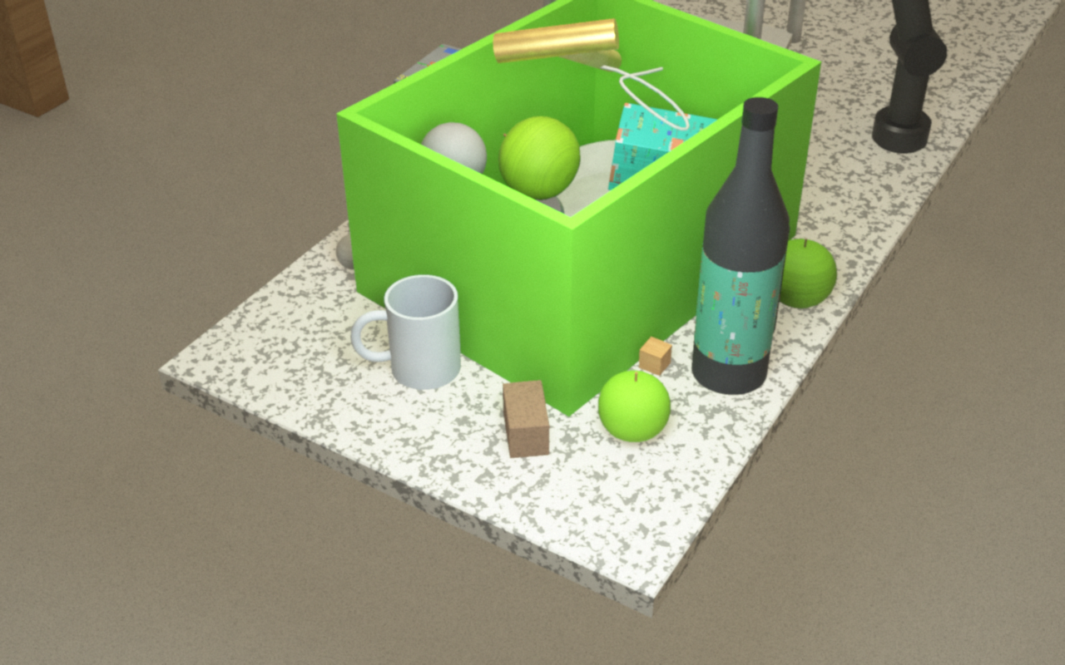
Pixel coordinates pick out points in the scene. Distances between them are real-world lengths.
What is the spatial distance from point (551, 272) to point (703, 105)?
403 mm

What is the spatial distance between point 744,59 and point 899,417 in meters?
1.176

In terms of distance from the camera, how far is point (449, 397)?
128.9 centimetres

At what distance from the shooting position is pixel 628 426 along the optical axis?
120.3 centimetres

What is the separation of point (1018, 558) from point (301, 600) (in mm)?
1160

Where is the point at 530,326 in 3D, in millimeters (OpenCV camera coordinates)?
(-2, -6, 1237)

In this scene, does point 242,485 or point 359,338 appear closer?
point 359,338

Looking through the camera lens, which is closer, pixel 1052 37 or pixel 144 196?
pixel 144 196

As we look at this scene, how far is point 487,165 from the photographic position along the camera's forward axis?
1482mm

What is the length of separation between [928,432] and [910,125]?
0.903 m

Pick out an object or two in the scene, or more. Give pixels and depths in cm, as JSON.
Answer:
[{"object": "mug", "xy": [417, 339], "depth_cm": 125.7}, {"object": "bottle", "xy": [741, 263], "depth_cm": 118.9}]

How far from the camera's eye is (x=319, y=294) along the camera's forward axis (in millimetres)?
1418

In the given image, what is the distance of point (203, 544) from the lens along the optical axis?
217.3 centimetres

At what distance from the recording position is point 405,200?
127.4 cm

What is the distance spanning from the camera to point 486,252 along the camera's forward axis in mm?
1227

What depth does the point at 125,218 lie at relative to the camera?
290.9cm

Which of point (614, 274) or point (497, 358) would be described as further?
point (497, 358)

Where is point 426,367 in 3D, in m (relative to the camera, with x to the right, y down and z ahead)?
(-0.103, 0.034, 1.280)
